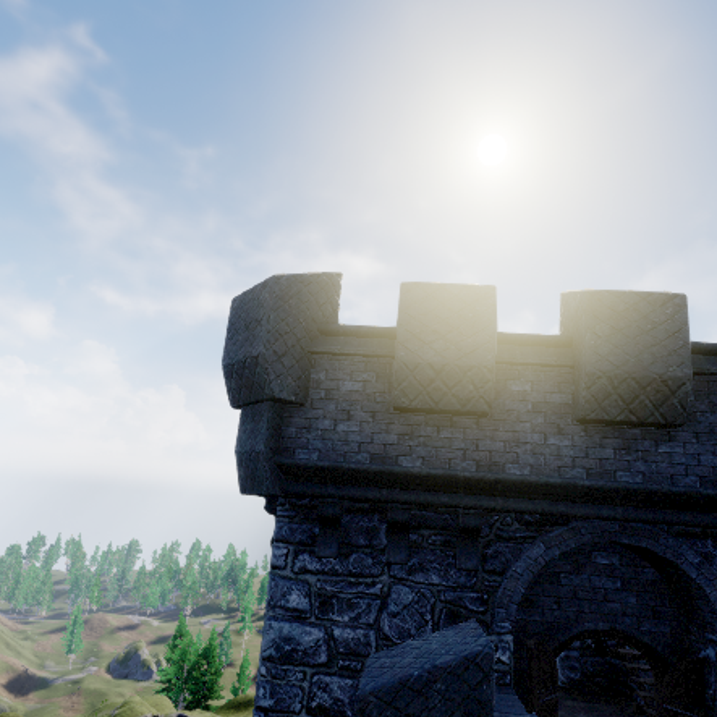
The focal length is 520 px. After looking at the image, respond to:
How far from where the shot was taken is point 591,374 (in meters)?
6.84

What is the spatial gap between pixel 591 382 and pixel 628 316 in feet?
3.49

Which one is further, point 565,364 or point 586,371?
point 565,364

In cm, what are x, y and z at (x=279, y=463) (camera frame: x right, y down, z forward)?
(-113, 153, 733)

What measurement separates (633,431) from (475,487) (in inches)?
92.1

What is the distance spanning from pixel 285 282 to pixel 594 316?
4.39 meters

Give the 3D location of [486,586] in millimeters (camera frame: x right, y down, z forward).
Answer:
(1809, 3250, 7041)

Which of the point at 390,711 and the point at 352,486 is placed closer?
the point at 390,711

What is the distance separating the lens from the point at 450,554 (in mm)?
7216

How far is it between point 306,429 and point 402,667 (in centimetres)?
353

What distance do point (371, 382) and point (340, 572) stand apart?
2.79m

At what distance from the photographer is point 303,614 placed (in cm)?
717

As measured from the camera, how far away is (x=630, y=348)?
686 centimetres

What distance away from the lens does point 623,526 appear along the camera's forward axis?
7.03 metres

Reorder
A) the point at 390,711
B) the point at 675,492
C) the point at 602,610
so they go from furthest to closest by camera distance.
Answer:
1. the point at 602,610
2. the point at 675,492
3. the point at 390,711

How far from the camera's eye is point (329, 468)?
726 centimetres

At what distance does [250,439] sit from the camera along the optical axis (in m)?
7.65

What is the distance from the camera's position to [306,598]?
23.7ft

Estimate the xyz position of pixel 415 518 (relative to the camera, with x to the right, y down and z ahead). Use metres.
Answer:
(0.83, 2.38, 7.42)

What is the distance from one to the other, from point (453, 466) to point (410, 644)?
2.42 meters

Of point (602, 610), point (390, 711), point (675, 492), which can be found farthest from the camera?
point (602, 610)

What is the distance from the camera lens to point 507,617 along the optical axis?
6.84m

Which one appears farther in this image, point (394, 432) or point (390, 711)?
point (394, 432)
